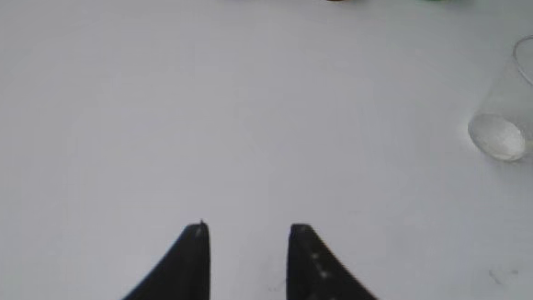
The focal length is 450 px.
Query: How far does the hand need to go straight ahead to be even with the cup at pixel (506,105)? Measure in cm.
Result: Around 27.5 cm forward.
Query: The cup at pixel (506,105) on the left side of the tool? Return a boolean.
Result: false
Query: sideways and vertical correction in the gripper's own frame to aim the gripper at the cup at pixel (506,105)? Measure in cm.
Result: Shift 22.3 cm right and 3.7 cm down.
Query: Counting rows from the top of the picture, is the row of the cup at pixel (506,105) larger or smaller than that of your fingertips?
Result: The row number is smaller for the cup at pixel (506,105).
